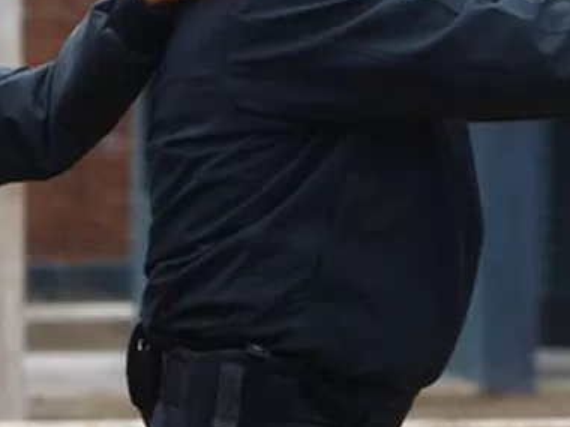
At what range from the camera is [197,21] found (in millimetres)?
8701

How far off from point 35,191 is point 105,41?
1272 inches

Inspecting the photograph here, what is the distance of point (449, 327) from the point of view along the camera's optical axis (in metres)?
8.60

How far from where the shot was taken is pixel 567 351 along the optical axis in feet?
115

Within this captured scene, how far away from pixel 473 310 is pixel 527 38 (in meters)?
22.5

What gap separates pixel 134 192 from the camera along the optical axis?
36846 millimetres

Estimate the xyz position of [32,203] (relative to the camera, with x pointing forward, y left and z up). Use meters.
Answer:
(41.88, 1.96, 0.08)

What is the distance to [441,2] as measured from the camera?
27.0 feet

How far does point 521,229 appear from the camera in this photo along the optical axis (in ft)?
100

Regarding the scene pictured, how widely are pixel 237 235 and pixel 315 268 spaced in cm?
16

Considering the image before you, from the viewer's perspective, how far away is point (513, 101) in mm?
8193

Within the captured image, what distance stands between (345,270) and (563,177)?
26278mm

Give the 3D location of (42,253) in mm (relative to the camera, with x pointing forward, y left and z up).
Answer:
(42009, 1881, -314)

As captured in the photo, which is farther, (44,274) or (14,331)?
(44,274)

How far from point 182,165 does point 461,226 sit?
0.46 m

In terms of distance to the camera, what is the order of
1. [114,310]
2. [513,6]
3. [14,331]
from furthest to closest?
[114,310] > [14,331] > [513,6]

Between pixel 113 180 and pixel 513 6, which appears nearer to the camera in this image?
pixel 513 6

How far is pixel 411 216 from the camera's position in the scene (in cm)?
845

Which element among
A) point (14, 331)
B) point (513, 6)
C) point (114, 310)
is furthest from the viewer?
point (114, 310)

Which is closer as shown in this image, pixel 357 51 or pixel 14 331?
pixel 357 51

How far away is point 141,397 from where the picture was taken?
907 cm

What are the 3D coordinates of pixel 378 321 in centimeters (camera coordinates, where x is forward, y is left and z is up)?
(843, -15, -17)

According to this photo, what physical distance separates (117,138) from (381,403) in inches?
1287
